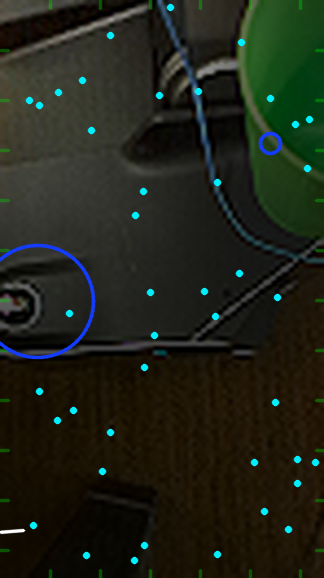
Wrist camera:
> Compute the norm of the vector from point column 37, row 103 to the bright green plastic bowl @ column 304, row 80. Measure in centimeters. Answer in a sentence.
Point column 37, row 103 and the bright green plastic bowl @ column 304, row 80 are 45 cm apart.
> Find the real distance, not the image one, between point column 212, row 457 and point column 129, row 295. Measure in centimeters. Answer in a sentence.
Point column 212, row 457 and point column 129, row 295 sit about 40 cm from each other.
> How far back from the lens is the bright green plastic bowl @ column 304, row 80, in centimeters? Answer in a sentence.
The picture puts the bright green plastic bowl @ column 304, row 80 at a depth of 16 cm.
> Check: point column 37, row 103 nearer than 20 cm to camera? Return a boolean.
false
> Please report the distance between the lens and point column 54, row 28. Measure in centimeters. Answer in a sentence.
Looking through the camera, point column 54, row 28 is about 51 cm away.
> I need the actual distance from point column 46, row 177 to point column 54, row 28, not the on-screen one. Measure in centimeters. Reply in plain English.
Straight-line distance, point column 46, row 177 to point column 54, row 28: 21 cm.
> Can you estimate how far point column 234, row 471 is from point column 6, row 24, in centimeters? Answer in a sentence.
Taking depth into account, point column 6, row 24 and point column 234, row 471 are 74 cm apart.
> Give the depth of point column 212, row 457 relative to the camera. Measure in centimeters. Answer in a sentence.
From the viewpoint of this photo, point column 212, row 457 is 68 cm away.
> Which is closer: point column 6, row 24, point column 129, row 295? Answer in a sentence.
Of point column 6, row 24 and point column 129, row 295, the lower depth value goes to point column 129, row 295.
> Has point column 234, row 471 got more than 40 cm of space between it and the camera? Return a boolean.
true
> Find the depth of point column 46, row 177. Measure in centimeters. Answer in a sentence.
Point column 46, row 177 lies at roughly 47 cm from the camera.
